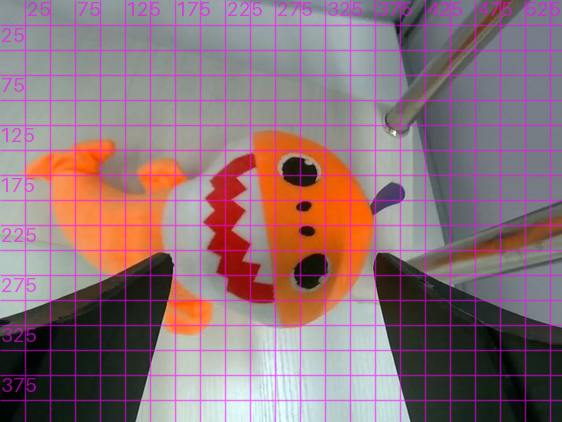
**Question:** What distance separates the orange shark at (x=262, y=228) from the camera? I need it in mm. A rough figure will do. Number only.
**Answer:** 166

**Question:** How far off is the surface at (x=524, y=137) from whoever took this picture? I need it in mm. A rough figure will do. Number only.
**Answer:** 334

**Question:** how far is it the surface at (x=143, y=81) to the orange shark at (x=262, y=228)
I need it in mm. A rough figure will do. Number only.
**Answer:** 215

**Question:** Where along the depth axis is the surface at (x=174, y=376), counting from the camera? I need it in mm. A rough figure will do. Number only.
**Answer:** 285

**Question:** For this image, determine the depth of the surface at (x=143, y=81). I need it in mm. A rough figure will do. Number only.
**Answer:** 301

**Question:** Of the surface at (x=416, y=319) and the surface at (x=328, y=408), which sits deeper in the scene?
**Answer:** surface at (x=328, y=408)

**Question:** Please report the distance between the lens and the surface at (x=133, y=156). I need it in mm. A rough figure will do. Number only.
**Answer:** 276

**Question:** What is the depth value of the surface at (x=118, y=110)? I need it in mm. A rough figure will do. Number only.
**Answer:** 286

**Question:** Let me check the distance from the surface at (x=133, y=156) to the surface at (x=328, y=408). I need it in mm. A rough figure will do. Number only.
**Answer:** 274

